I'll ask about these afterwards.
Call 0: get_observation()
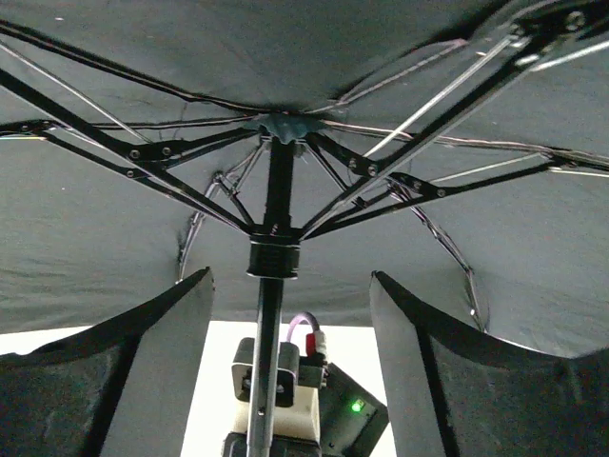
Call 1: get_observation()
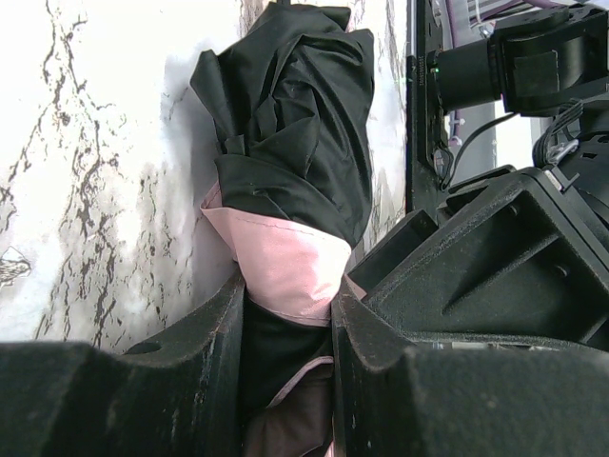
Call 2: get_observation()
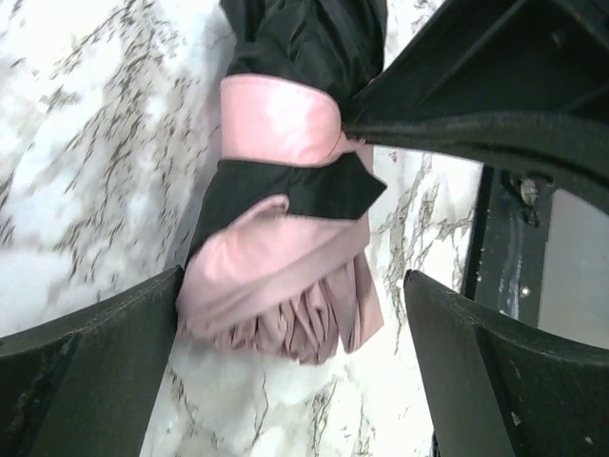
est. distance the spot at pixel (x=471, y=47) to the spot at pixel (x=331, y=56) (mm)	50
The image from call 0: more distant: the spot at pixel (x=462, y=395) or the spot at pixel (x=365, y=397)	spot at pixel (x=365, y=397)
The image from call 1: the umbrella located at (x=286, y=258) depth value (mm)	112
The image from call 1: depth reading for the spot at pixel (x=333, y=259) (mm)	116
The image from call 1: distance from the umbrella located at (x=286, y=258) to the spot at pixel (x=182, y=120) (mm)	65
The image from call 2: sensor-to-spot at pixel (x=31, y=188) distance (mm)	123
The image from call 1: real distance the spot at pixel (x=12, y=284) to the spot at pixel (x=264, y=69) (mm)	92
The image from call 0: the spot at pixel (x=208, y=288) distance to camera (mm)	139
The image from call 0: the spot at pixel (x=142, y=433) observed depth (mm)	85
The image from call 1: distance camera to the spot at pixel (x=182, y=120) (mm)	133
